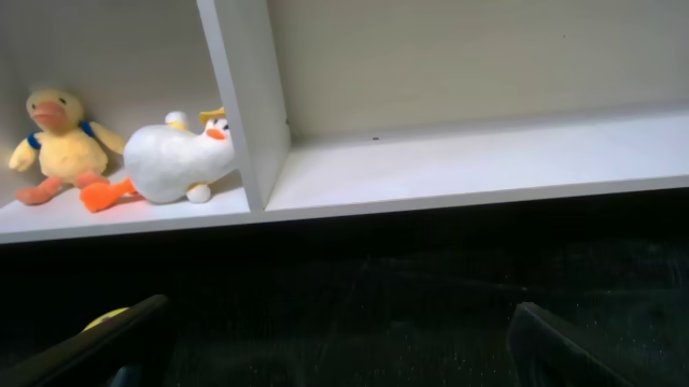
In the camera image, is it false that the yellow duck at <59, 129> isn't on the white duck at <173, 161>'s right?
no
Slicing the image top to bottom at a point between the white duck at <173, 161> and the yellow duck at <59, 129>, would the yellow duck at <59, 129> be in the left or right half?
left
